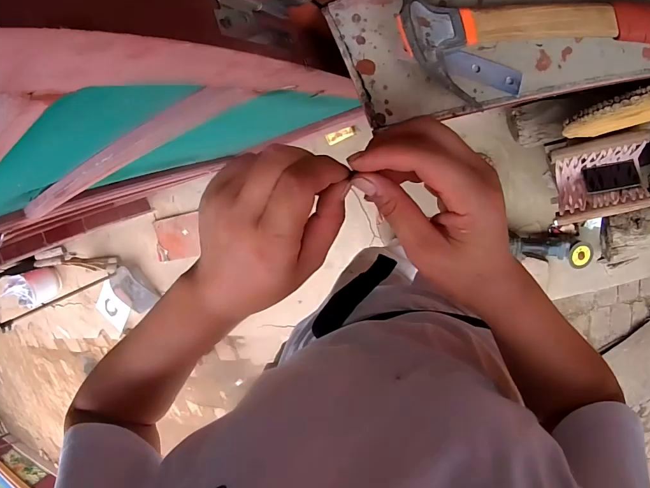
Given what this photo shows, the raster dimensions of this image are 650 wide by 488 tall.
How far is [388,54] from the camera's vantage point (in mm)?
266

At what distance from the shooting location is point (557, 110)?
96.8 cm

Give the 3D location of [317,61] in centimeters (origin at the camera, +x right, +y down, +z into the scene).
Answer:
(-0.1, -15.2, 30.4)

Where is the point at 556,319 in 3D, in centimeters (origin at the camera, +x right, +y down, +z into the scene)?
(18.5, 5.7, 26.6)

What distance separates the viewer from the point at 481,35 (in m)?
0.215

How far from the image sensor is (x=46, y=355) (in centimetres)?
393.6

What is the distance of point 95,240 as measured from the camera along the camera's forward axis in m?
2.027

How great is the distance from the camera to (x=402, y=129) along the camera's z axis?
0.692 ft

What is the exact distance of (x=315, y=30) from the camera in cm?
29.7

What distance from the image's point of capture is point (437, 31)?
22.0 cm

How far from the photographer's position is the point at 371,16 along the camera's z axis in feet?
0.851
